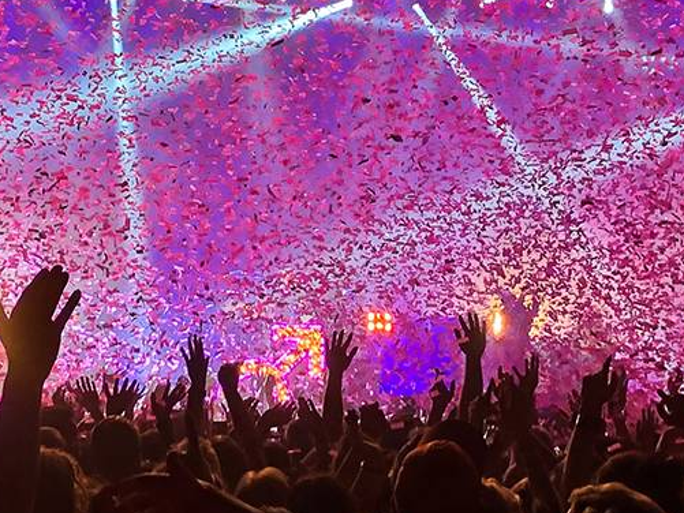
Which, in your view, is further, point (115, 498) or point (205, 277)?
point (205, 277)

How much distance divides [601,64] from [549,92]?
1.60 meters

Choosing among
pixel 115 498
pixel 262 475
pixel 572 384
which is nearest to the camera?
pixel 115 498

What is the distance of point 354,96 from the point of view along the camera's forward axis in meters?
32.0

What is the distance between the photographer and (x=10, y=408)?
3.90 meters

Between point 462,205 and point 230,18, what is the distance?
253 inches

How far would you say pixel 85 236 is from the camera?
31063mm

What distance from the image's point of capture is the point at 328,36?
3162cm

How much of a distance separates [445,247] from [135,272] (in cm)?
691

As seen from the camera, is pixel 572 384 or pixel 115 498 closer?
pixel 115 498

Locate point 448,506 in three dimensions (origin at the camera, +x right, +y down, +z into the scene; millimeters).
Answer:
(278, 657, 3835)

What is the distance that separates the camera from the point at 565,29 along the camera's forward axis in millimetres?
31354

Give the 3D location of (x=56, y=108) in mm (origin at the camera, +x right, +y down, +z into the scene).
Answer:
(-5973, -3099, 29934)

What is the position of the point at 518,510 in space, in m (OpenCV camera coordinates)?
(0.54, 0.79, 4.54)

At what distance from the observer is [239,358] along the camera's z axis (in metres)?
28.7

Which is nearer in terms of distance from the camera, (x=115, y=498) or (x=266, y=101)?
(x=115, y=498)

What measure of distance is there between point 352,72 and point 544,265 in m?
5.91

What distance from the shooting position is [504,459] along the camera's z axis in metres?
9.25

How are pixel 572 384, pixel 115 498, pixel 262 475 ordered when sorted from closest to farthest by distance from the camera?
1. pixel 115 498
2. pixel 262 475
3. pixel 572 384

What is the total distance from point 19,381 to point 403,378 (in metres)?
25.8

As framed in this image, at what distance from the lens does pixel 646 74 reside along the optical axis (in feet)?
103

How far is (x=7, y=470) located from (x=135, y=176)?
2738 cm

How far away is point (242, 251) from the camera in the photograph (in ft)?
106
